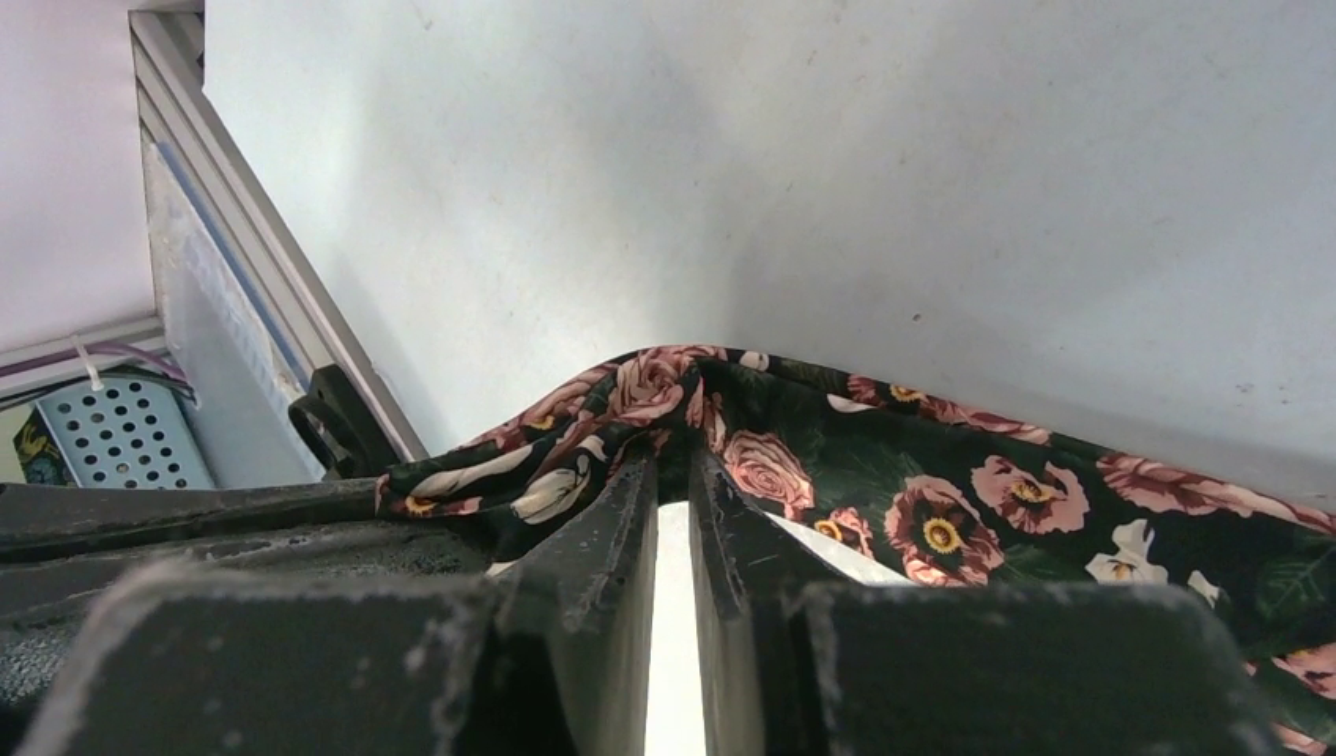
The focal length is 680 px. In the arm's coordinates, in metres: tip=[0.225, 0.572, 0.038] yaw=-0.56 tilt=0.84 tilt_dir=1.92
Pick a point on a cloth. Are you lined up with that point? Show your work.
Cloth: at (884, 473)
Going straight down, the gripper lands at: (670, 460)
Offset right in the picture ≈ 0.043 m
Offset up in the picture ≈ 0.007 m
Picture right, in the arm's axes = (cos(yaw), sin(yaw)) = (cos(-0.56), sin(-0.56)) = (0.847, -0.531)
Picture up, in the arm's axes = (-sin(yaw), cos(yaw)) = (0.531, 0.847)
Move = offset right × picture right + offset up × picture up = 0.043 × (0.847, -0.531) + 0.007 × (0.531, 0.847) = (0.040, -0.017) m
Goal = tip + move = (0.225, 0.572) + (0.040, -0.017) = (0.265, 0.555) m
Length of the move = √(0.040² + (-0.017)²) = 0.043 m
Lined up (within 0.02 m)? 0.043 ≥ 0.02, so no
